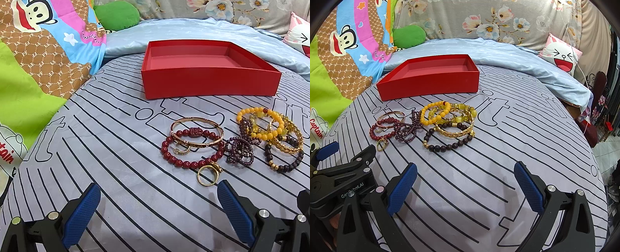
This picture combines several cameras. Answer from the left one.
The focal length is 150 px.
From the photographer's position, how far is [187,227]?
101 millimetres

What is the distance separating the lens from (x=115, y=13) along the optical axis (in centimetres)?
79.7

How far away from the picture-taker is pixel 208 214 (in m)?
0.106

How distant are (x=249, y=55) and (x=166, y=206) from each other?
35.8 centimetres

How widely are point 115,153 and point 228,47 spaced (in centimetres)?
42.7

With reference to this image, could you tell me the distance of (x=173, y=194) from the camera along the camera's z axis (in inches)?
4.94

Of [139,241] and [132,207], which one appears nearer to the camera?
[139,241]

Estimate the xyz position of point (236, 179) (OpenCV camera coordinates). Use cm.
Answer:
(7.9, 5.0, 12.6)

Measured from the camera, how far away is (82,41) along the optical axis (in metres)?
0.458

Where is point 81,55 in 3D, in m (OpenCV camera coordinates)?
(-0.230, -0.227, 0.408)

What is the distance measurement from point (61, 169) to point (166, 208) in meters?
0.130

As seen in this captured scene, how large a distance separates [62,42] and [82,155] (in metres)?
0.388

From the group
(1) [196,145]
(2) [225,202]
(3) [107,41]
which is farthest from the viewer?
(3) [107,41]

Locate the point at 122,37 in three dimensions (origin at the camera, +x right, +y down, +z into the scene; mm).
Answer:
(-131, -365, 547)

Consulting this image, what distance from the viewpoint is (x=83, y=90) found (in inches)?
11.82

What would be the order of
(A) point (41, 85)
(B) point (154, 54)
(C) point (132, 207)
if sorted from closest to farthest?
(C) point (132, 207)
(A) point (41, 85)
(B) point (154, 54)

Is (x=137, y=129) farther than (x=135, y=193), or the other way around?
(x=137, y=129)

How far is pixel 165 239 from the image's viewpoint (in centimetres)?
9.5

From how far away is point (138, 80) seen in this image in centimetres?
30.2

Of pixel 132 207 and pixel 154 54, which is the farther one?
pixel 154 54

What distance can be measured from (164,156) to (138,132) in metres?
0.050

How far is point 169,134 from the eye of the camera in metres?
0.179

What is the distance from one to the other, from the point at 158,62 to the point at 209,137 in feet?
0.888
